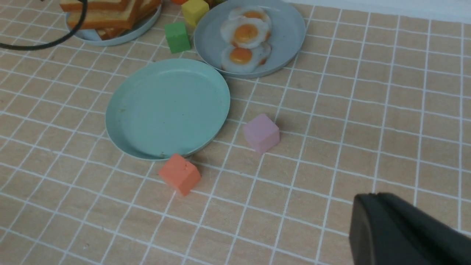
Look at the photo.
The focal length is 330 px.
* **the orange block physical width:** 4.9 cm
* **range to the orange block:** 43.2 cm
